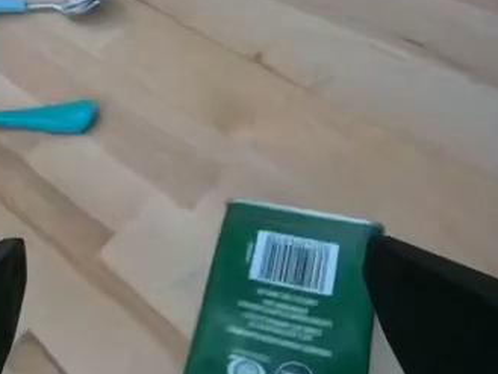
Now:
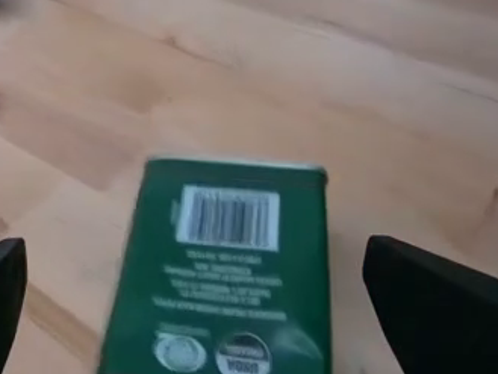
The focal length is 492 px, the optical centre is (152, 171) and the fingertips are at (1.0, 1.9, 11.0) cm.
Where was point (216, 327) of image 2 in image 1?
[275, 355]
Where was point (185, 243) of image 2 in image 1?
[256, 280]
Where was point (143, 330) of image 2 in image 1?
[218, 351]
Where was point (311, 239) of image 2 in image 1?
[359, 289]
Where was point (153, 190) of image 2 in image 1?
[233, 230]
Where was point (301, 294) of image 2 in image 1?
[347, 335]
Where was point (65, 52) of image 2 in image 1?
[159, 65]
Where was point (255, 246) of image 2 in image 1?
[313, 289]
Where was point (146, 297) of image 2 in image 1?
[222, 324]
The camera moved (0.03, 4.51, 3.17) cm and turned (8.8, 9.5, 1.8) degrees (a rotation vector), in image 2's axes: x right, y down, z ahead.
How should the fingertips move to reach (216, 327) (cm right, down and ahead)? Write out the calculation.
In image 1: (275, 355)
Lens distortion: small
Without the rotation = (275, 355) rotated by (-8.8, -9.5, -1.8) degrees = (204, 437)
Parallax in y = 437 − 327 = 110 px
Pixels from centre = 437 − 171 = 266 px
Depth = (focal length × move down − pixels from centre × move ahead) / parallax = (492 × 4.51 − 266 × 3.17) / 110 = (2218.92 − 843.22) / 110 = 1375.7 / 110 = 12.5 cm
Right of the camera = (x − centre x) × depth / focal length = (216 − 152) × 12.5 / 492 = 1.6 cm
Down from the camera = (y − centre y) × depth / focal length = (327 − 171) × 12.5 / 492 = 4.0 cm
From the fingertips = (right, down, depth) − fingertips = (1.6, 4.0, 12.5) − (1.0, 1.9, 11.0) = (0.6, 2.1, 1.5) cm
Between the fingers? no
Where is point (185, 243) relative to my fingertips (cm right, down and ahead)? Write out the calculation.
In image 1: (256, 280)
Lens distortion: small
Without the rotation = (256, 280) rotated by (-8.8, -9.5, -1.8) degrees = (180, 357)
Parallax in y = 357 − 243 = 114 px
Pixels from centre = 357 − 171 = 186 px
Depth = (focal length × move down − pixels from centre × move ahead) / parallax = (492 × 4.51 − 186 × 3.17) / 114 = (2218.92 − 589.62) / 114 = 1629.3 / 114 = 14.3 cm
Right of the camera = (x − centre x) × depth / focal length = (185 − 152) × 14.3 / 492 = 1.0 cm
Down from the camera = (y − centre y) × depth / focal length = (243 − 171) × 14.3 / 492 = 2.1 cm
From the fingertips = (right, down, depth) − fingertips = (1.0, 2.1, 14.3) − (1.0, 1.9, 11.0) = (0.0, 0.2, 3.3) cm
Between the fingers? no
